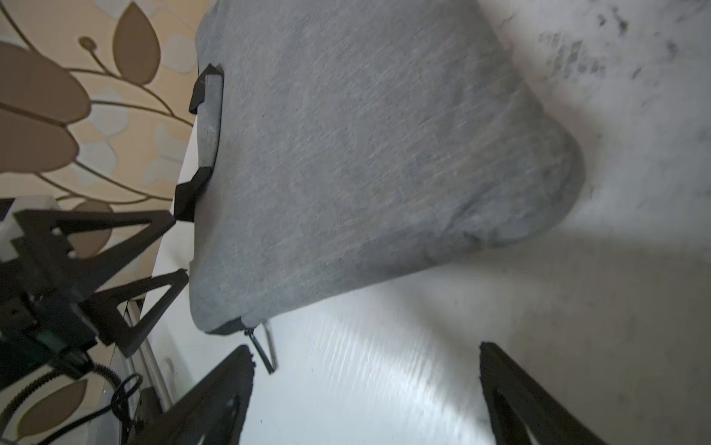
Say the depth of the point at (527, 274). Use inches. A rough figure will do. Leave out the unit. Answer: 4
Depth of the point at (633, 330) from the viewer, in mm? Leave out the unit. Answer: 88
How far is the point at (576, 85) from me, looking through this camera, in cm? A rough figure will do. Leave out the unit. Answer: 11
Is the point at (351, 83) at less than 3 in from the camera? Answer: no
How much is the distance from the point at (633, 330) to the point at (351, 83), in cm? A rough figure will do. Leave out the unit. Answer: 15
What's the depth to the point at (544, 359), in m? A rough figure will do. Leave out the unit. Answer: 0.10
